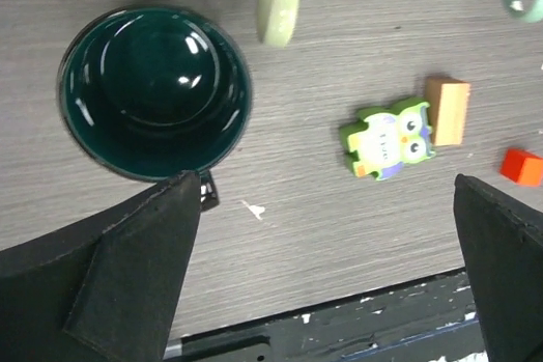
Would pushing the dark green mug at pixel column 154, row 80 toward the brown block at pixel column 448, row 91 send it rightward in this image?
Yes.

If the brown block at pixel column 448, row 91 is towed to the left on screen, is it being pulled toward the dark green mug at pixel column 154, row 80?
Yes.

